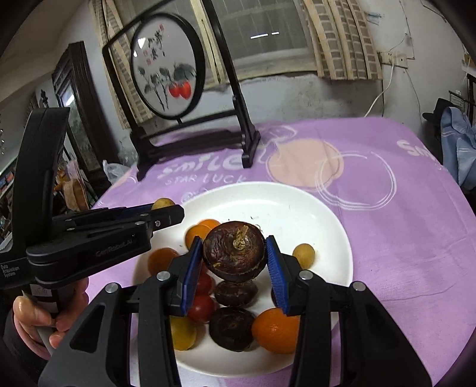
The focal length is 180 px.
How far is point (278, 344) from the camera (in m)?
0.10
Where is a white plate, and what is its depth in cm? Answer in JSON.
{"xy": [286, 212], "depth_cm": 23.9}
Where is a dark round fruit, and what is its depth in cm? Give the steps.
Position in the image: (233, 247)
Endpoints: (203, 251), (264, 251)
Size in pixels = 264 - 203 = 61 px
Physical size ≈ 3.7 cm
Depth = focal length · physical size / size in pixels = 180 · 3.7 / 61 = 10.9 cm
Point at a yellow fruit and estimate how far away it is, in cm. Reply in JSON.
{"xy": [305, 253], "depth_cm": 16.9}
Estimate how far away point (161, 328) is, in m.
0.05
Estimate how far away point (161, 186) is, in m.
0.41
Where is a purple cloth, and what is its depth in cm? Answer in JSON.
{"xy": [371, 172], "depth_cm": 24.3}
